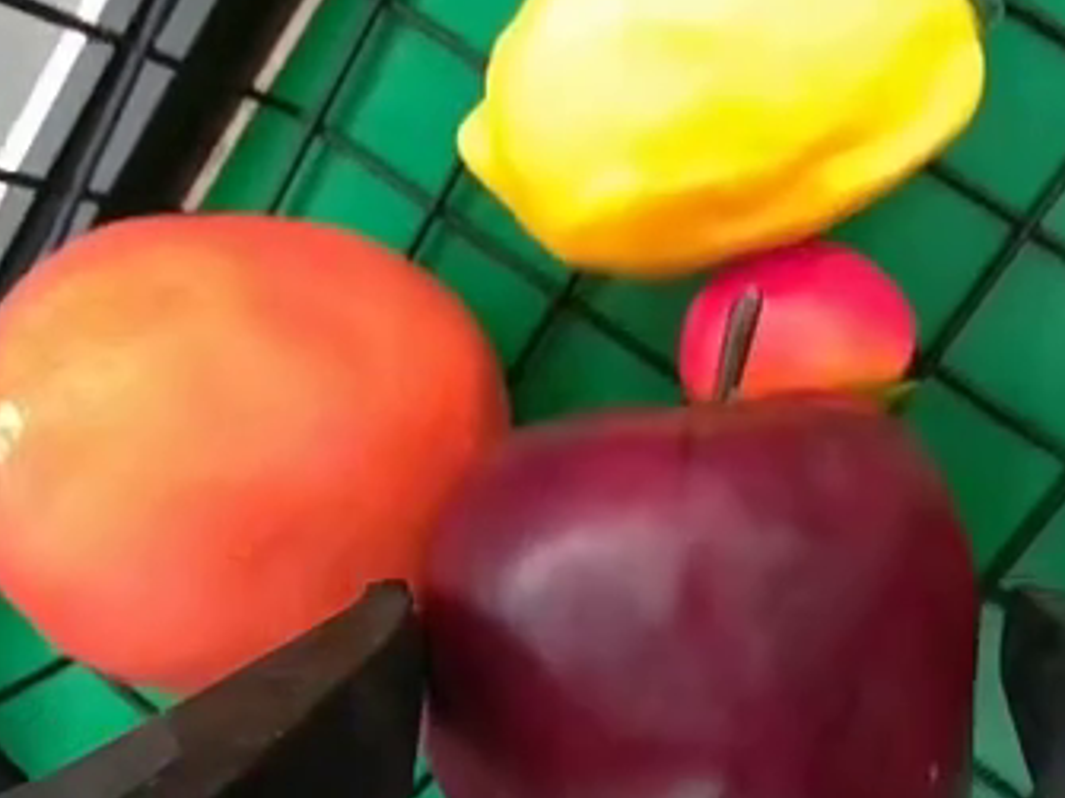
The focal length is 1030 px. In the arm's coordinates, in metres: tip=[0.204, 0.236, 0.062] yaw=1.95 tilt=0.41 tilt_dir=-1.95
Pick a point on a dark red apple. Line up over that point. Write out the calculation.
Dark red apple: at (697, 666)
Spot straight below the gripper: (721, 628)
Gap right in the image ≈ 0.003 m
Gap up in the image ≈ 0.002 m
Image right, in the arm's axes = (cos(yaw), sin(yaw)) = (cos(1.95), sin(1.95)) = (-0.370, 0.929)
Image up, in the arm's axes = (-sin(yaw), cos(yaw)) = (-0.929, -0.370)
Move = gap right × image right + gap up × image up = 0.003 × (-0.370, 0.929) + 0.002 × (-0.929, -0.370) = (-0.003, 0.002) m
New position = tip + move = (0.204, 0.236) + (-0.003, 0.002) = (0.201, 0.238) m
Distance to move = √((-0.003)² + 0.002²) = 0.004 m
Lined up already (within 0.02 m)? 0.004 < 0.02, so yes
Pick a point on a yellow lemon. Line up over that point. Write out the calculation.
Yellow lemon: at (729, 65)
Spot straight below the gripper: (721, 628)
Gap right in the image ≈ -0.003 m
Gap up in the image ≈ 0.064 m
Image right, in the arm's axes = (cos(yaw), sin(yaw)) = (cos(1.95), sin(1.95)) = (-0.370, 0.929)
Image up, in the arm's axes = (-sin(yaw), cos(yaw)) = (-0.929, -0.370)
Move = gap right × image right + gap up × image up = -0.003 × (-0.370, 0.929) + 0.064 × (-0.929, -0.370) = (-0.058, -0.026) m
New position = tip + move = (0.204, 0.236) + (-0.058, -0.026) = (0.146, 0.210) m
Distance to move = √((-0.058)² + (-0.026)²) = 0.064 m
Lined up already (within 0.02 m)? 0.064 ≥ 0.02, so no
